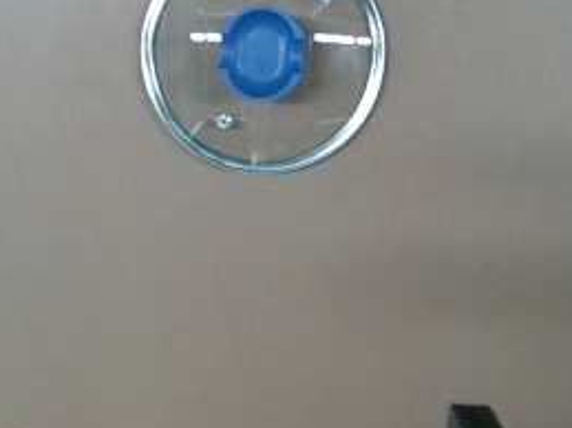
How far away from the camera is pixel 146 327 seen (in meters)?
0.646

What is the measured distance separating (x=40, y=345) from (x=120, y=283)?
0.256 feet

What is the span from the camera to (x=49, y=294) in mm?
641

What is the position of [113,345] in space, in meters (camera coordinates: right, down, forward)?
(-0.130, 0.098, 0.649)

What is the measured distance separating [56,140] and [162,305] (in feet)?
0.477

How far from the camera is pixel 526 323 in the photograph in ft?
2.119

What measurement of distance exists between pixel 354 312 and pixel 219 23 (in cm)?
23.4

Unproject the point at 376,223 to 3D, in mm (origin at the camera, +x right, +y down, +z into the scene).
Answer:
(65, 6, 632)

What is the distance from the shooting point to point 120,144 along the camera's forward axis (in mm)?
620

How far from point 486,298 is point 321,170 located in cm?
15.4

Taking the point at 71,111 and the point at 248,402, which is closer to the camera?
the point at 71,111

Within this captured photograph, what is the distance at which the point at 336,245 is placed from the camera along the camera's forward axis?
0.635 m

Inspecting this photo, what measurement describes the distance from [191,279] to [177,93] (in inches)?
5.41

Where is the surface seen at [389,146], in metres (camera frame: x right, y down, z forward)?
(0.074, -0.049, 0.621)

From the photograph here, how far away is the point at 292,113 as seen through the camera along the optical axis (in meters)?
0.616

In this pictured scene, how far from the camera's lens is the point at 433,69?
2.004 feet

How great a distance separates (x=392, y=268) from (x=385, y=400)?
0.101 meters

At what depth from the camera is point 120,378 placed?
65.4 cm

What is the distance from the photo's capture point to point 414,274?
2.096ft
